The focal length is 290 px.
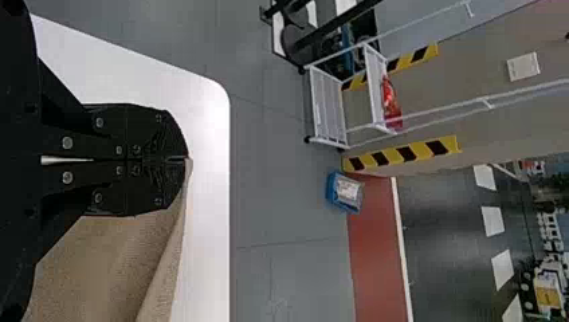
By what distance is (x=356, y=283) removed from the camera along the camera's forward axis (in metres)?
2.08

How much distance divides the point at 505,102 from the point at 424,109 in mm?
463

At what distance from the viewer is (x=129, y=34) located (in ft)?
4.08

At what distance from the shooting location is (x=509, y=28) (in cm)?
158.5

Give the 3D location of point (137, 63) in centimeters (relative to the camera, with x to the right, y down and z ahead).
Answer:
(-21.3, -13.9, 41.8)

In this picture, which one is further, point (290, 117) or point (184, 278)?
point (290, 117)

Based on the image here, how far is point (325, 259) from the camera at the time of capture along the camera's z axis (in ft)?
6.17

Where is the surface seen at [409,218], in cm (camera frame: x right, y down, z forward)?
(130.8, 60.8, 302.0)

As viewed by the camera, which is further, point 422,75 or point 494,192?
point 494,192

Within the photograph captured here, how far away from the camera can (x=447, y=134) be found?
1.75 metres

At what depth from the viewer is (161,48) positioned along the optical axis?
52.68 inches

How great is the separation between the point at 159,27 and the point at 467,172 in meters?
5.54

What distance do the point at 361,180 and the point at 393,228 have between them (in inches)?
25.76

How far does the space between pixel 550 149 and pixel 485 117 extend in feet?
1.96

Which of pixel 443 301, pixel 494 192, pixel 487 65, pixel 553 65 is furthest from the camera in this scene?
pixel 494 192

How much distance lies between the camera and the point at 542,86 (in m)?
1.25

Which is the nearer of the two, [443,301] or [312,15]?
[312,15]

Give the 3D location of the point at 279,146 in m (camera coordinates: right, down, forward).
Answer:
(-0.029, -0.079, 1.780)

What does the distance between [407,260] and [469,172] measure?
3403 millimetres

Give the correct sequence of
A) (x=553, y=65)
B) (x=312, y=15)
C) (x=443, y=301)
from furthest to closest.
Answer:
(x=443, y=301), (x=312, y=15), (x=553, y=65)

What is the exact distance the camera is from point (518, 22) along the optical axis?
155.6 cm

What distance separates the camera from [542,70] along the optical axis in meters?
1.46

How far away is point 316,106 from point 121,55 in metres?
1.67
